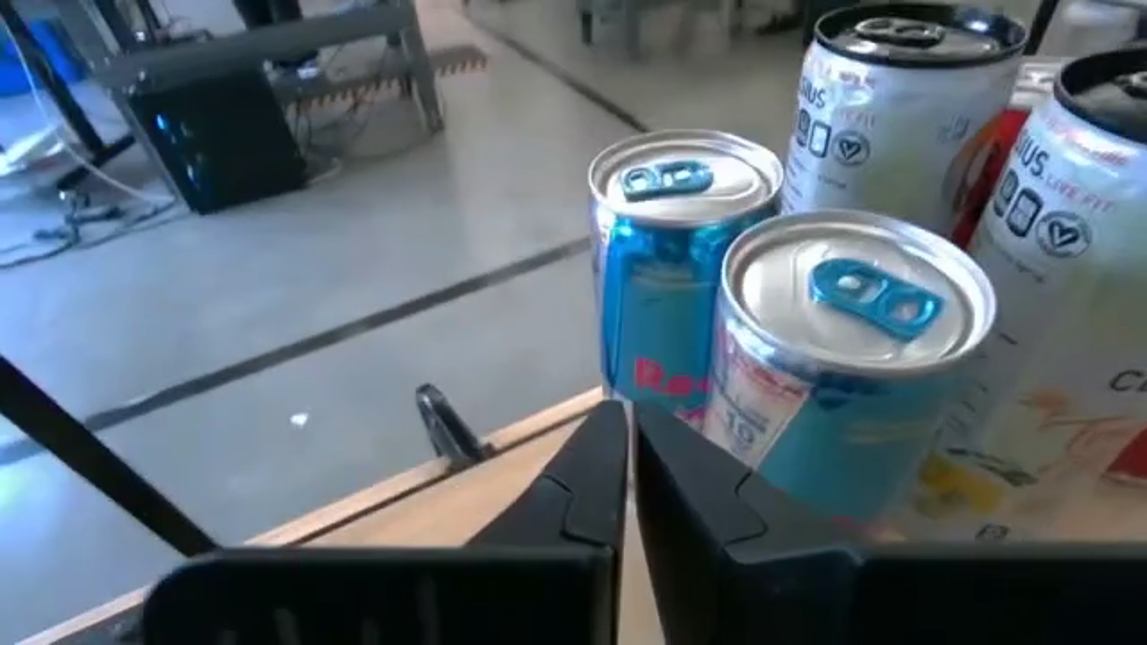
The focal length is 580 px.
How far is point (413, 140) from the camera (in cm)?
278.3
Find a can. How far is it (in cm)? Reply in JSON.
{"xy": [857, 301], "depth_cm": 11.6}
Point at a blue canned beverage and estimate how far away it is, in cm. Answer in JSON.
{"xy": [683, 181], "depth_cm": 15.3}
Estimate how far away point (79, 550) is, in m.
1.281
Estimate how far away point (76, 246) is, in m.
2.294
